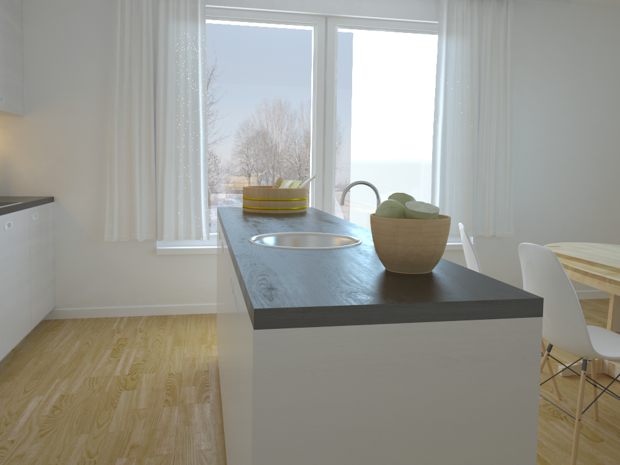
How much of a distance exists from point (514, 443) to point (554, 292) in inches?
48.4

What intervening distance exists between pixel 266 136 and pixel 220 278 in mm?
2010

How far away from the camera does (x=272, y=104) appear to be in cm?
444

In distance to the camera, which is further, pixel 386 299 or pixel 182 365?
pixel 182 365

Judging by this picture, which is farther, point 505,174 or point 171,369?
point 505,174

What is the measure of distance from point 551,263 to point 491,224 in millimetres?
2600

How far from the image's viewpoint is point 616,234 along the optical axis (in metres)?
5.13

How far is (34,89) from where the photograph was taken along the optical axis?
3984mm

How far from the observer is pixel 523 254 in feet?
7.81

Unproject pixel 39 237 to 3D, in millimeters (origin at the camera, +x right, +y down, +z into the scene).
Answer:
(-1882, 31, 3762)

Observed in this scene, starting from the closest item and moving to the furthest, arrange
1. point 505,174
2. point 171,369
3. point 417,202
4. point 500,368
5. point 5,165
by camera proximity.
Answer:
point 500,368 → point 417,202 → point 171,369 → point 5,165 → point 505,174

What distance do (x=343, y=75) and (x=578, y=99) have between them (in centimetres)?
220

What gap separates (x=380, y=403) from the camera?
1087 millimetres

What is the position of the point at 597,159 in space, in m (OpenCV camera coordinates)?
(2.68, -0.68, 4.99)

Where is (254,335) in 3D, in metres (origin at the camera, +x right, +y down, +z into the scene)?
(-0.10, 0.19, 1.02)

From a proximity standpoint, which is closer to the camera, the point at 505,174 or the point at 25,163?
the point at 25,163

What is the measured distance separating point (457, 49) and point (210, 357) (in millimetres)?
3187

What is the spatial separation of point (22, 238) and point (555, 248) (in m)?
3.34

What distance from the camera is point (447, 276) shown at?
52.8 inches

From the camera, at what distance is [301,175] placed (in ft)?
15.0

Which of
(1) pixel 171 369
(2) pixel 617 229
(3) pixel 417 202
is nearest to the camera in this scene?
(3) pixel 417 202

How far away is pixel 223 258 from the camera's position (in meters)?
2.44

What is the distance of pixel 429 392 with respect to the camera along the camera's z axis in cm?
111
